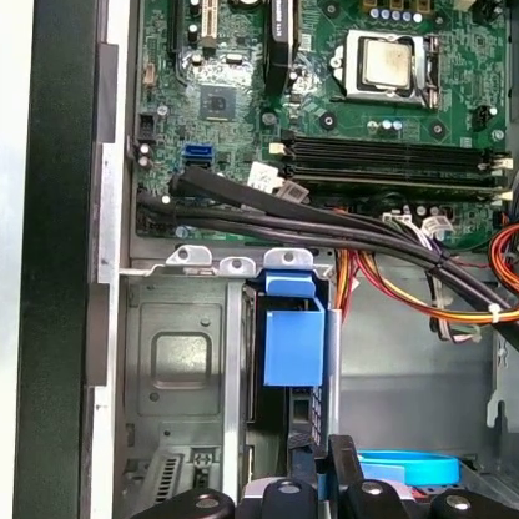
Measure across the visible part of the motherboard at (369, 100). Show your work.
True span ≈ 24.7 cm
Endpoints: (137, 100), (507, 100)
Span in the image = 507 − 137 = 370 px
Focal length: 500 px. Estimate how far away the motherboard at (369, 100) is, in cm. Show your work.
Depth = focal length × true span ÷ span in the image = 500 × 24.7 ÷ 370 = 33.4 cm
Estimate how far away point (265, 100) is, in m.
0.315
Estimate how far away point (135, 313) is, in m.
0.313
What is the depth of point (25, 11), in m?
0.314
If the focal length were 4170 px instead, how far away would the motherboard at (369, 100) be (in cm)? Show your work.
Depth = focal length × true span ÷ span in the image = 4170 × 24.7 ÷ 370 = 278.4 cm
